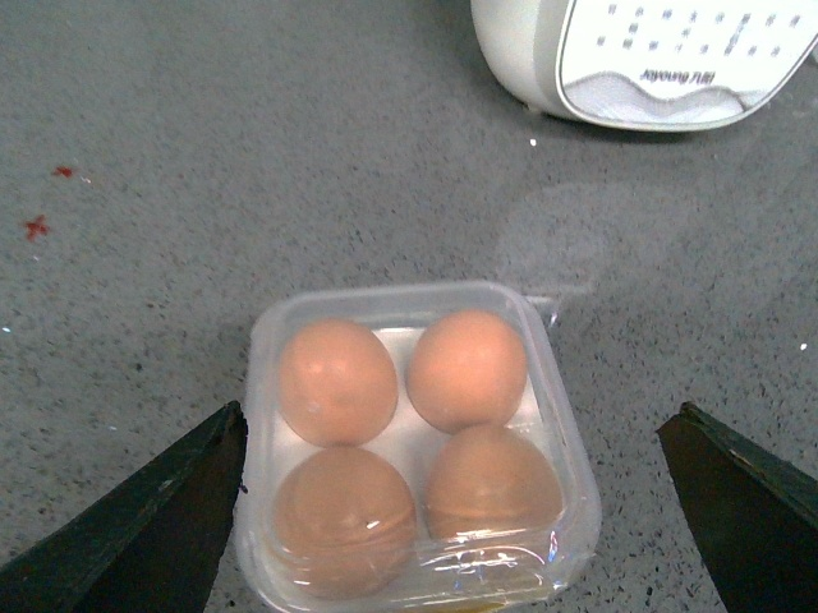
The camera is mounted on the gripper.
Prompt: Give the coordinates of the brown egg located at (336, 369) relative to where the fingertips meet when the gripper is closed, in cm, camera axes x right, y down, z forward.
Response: (-3.1, -0.5, 5.4)

